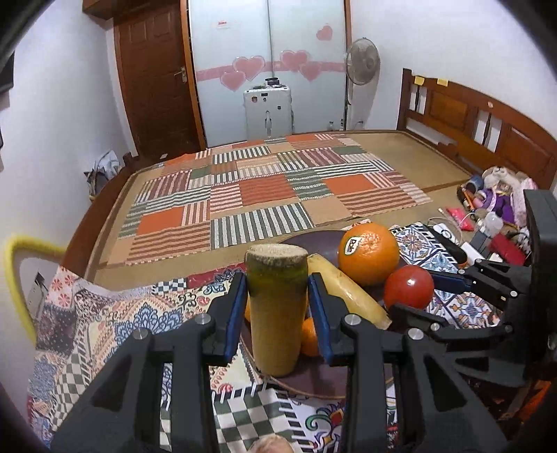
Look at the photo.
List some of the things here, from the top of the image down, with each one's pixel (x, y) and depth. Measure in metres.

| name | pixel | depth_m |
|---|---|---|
| white electric fan | [362, 62] | 1.199 |
| white suitcase | [268, 109] | 1.456 |
| patchwork striped mat | [243, 192] | 0.743 |
| orange fruit | [368, 253] | 0.190 |
| orange fruit | [309, 347] | 0.152 |
| dark brown plate | [310, 376] | 0.146 |

